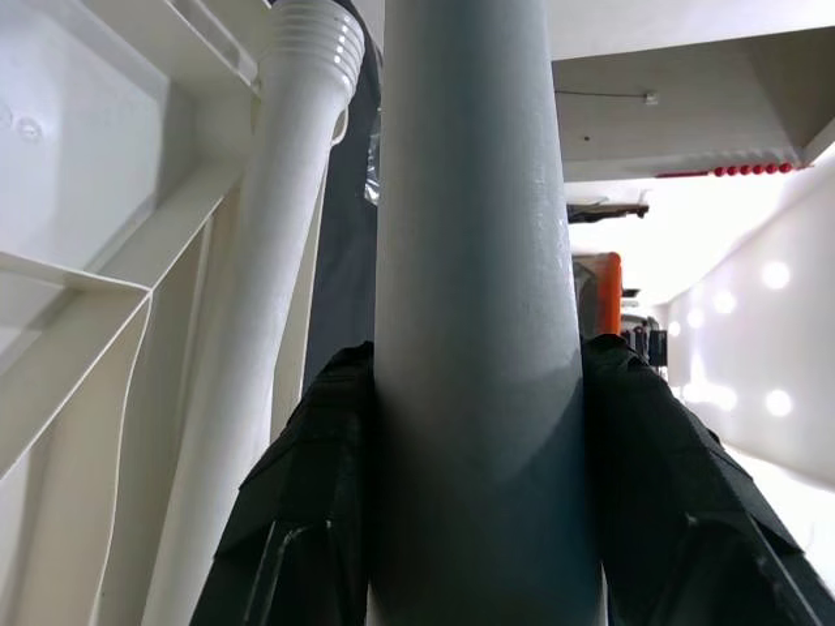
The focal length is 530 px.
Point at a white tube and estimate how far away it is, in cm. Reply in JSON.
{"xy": [485, 544], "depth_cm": 7.0}
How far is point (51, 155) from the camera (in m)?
0.19
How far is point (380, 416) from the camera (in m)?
0.08
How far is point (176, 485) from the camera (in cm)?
19.4
